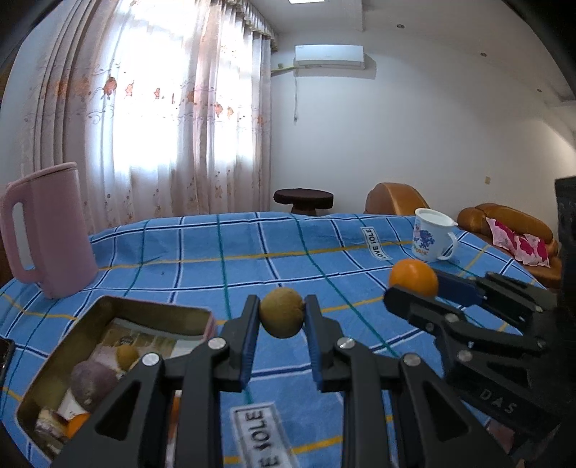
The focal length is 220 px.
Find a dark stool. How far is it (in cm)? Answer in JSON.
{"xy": [303, 199], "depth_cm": 203.8}
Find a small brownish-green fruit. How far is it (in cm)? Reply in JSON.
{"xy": [282, 311], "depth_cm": 10.5}
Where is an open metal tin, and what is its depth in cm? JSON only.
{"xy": [151, 310], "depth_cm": 19.5}
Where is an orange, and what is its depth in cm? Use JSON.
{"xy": [413, 278], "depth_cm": 11.7}
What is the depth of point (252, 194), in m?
2.188
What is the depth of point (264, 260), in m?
0.383
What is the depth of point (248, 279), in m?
0.328
